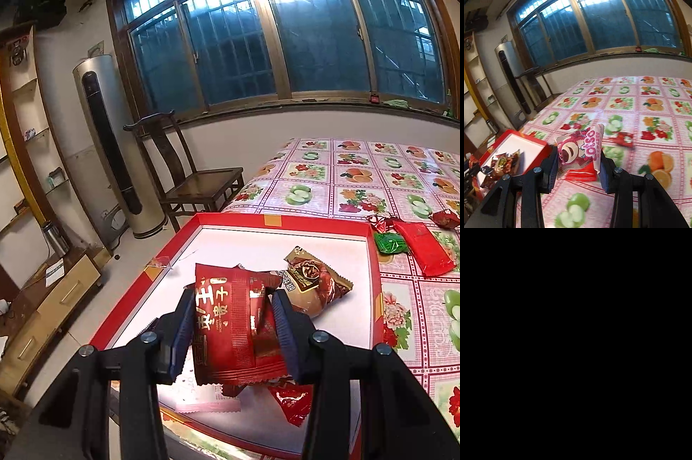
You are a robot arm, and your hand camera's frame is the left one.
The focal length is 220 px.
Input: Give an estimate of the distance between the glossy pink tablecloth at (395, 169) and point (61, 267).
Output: about 184.4cm
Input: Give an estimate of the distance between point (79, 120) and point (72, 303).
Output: about 151.6cm
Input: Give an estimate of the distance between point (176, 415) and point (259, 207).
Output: about 33.5cm
